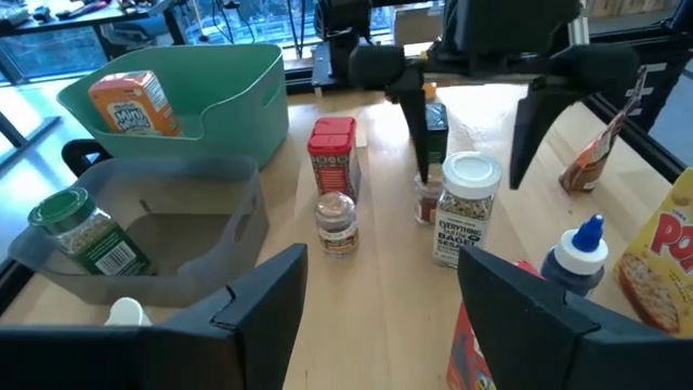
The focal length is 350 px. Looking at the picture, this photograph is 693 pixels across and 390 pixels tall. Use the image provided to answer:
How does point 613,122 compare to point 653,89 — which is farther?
point 653,89

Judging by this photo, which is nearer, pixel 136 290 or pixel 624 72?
pixel 624 72

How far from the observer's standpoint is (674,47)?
1.956 feet

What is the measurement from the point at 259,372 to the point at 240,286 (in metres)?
0.02

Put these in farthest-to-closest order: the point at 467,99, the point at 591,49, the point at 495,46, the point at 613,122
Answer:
the point at 467,99 → the point at 613,122 → the point at 591,49 → the point at 495,46

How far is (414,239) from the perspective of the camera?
365 mm

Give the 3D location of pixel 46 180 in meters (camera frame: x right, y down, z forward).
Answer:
(-1.836, -0.109, 2.096)

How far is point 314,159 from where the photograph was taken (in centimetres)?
37.4

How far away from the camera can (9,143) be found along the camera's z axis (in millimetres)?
2476

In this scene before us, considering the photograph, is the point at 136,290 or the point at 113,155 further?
the point at 113,155

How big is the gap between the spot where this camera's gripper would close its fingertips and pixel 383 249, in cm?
25.4

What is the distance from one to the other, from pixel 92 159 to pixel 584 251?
65.6 centimetres

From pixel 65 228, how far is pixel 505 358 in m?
0.34

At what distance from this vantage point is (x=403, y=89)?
0.25 metres

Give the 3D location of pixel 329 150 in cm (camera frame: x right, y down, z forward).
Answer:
(-2.1, -5.0, 36.3)

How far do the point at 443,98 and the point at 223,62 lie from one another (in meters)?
0.35

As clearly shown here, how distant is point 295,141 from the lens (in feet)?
1.74

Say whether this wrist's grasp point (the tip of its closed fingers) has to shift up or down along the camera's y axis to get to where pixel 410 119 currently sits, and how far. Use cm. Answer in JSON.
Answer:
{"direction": "up", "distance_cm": 7.8}

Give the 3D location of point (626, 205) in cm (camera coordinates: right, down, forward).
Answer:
(29.3, 0.7, 36.7)

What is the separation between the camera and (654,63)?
0.61 m

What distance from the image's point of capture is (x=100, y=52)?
3136 mm

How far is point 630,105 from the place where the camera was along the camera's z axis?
1.079ft

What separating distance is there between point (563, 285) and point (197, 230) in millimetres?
367

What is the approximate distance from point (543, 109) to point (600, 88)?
0.04m

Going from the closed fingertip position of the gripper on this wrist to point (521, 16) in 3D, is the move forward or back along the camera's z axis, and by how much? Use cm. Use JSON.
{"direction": "forward", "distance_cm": 7.9}

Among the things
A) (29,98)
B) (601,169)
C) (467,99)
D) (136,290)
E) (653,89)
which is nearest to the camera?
(136,290)

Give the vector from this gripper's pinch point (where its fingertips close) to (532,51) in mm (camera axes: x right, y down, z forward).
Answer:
(95, -103, 90)
